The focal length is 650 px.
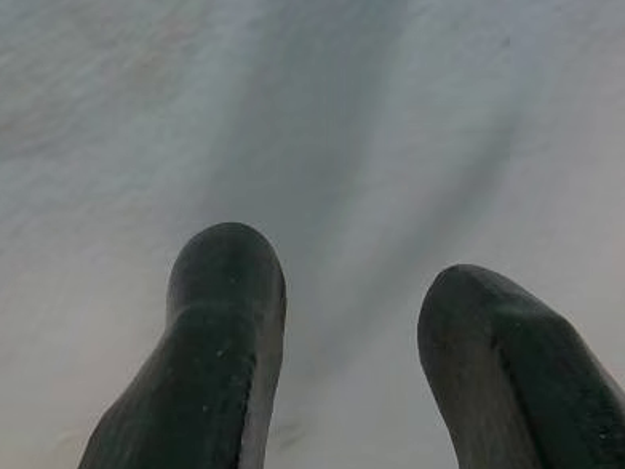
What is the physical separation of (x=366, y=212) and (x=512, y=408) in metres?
0.175

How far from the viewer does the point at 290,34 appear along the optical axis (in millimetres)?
198

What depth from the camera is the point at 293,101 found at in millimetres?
209

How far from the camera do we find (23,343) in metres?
0.213

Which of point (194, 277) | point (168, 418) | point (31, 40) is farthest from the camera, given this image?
point (31, 40)

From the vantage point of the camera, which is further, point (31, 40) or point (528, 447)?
point (31, 40)

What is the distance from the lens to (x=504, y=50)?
229 millimetres

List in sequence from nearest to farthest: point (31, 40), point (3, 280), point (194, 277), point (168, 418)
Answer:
point (168, 418)
point (194, 277)
point (31, 40)
point (3, 280)

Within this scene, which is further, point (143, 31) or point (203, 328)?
point (143, 31)

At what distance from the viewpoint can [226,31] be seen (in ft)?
0.625

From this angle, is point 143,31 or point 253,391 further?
point 143,31

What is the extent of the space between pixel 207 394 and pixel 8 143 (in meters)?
0.146

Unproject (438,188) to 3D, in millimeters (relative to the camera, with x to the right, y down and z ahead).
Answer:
(47, -17, 248)

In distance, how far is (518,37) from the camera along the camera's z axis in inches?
9.01

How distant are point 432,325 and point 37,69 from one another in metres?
0.132

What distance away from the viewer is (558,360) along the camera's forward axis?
7.0cm

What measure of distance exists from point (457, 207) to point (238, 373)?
0.201 meters

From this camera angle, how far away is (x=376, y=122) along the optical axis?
8.84 inches

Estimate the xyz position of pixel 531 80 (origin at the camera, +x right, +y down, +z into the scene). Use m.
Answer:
(0.080, -0.056, 0.240)

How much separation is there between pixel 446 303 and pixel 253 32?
0.124 m

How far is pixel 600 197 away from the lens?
28.2cm

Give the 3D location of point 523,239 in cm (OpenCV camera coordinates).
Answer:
(8.9, 0.2, 27.6)
